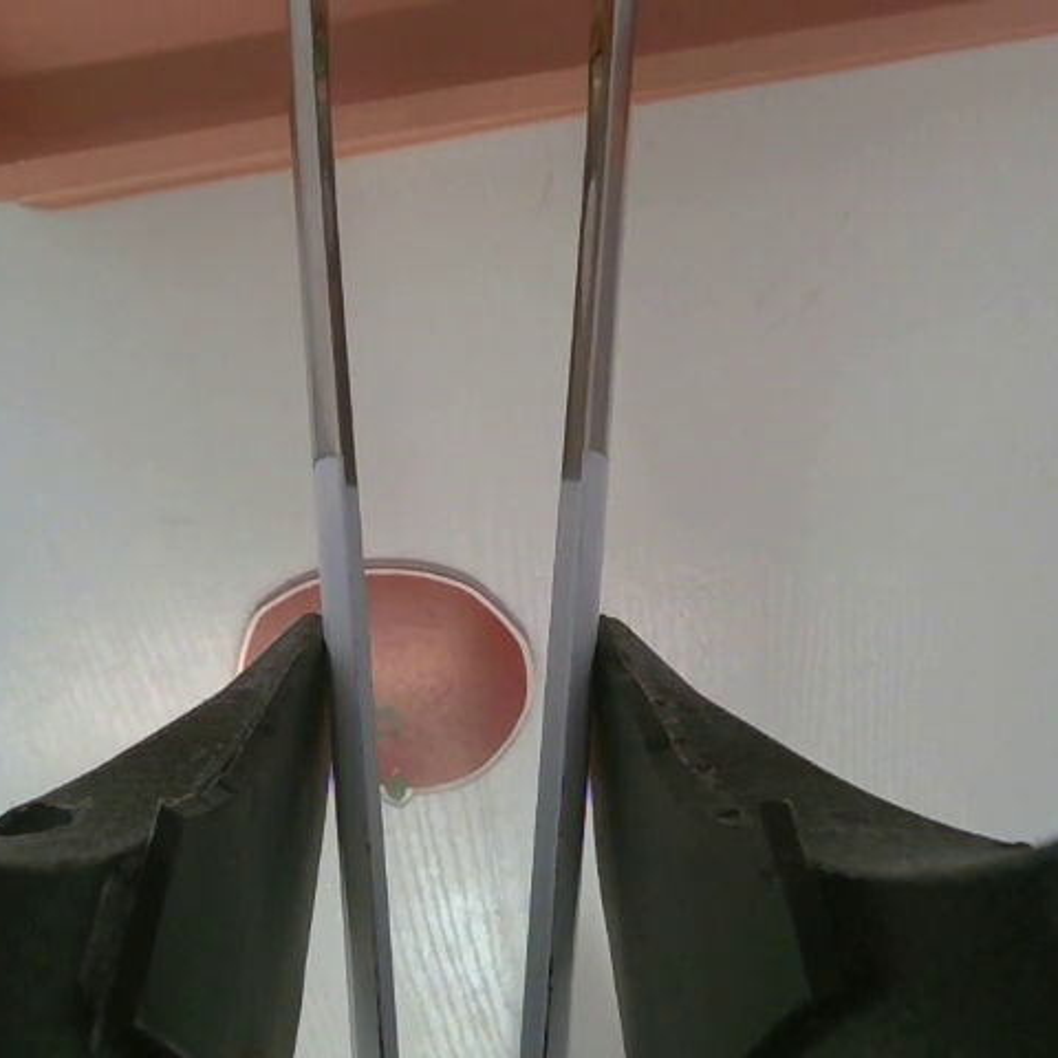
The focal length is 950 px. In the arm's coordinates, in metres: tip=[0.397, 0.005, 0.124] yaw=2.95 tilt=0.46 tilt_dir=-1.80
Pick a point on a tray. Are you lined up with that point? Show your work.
Tray: at (58, 100)
Going straight down, the gripper lands at: (457, 410)
Offset right in the image ~ -0.087 m
Offset up in the image ~ 0.076 m
Image right, in the arm's axes = (cos(yaw), sin(yaw)) = (cos(2.95), sin(2.95)) = (-0.982, 0.190)
Image up, in the arm's axes = (-sin(yaw), cos(yaw)) = (-0.190, -0.982)
Move = offset right * image right + offset up * image up = -0.087 * (-0.982, 0.190) + 0.076 * (-0.190, -0.982) = (0.071, -0.091) m
Target = tip + move = (0.397, 0.005) + (0.071, -0.091) = (0.468, -0.086) m
Distance to move = sqrt(0.071**2 + (-0.091)**2) = 0.115 m
Lined up (within 0.02 m)? 0.115 >= 0.02, so no
